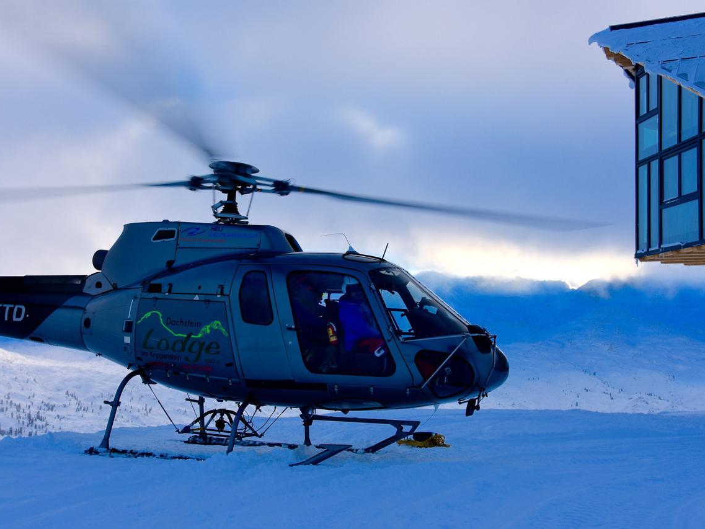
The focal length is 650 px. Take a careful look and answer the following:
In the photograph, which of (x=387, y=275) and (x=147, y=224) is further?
(x=147, y=224)

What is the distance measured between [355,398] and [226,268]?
2.29 meters

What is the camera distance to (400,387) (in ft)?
23.5

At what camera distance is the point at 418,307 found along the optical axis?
24.5 ft

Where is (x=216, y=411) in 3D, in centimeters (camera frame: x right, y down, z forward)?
(-207, 223, 992)

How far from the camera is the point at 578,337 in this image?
41181mm

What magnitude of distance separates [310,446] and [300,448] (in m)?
0.59

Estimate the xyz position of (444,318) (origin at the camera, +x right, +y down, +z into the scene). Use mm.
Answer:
(1047, 615, 7408)

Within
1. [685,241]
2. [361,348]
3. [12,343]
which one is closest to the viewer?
[361,348]

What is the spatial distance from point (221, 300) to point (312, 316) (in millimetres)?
1224

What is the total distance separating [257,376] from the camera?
304 inches

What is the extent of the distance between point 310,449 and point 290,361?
1353 millimetres

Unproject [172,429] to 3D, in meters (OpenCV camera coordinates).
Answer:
(-3.09, 2.82, 11.17)

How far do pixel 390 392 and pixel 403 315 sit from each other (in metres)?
0.88

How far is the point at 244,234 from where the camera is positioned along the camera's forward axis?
27.9 ft

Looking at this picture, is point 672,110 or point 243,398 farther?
point 672,110

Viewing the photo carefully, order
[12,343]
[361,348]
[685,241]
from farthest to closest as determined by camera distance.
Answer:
[12,343] > [685,241] > [361,348]

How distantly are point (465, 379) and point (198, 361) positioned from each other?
129 inches

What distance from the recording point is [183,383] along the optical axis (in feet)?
27.4

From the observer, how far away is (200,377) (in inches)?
320

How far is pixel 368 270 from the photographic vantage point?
7.46 metres

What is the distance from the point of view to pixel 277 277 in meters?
7.70

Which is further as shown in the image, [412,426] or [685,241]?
[685,241]
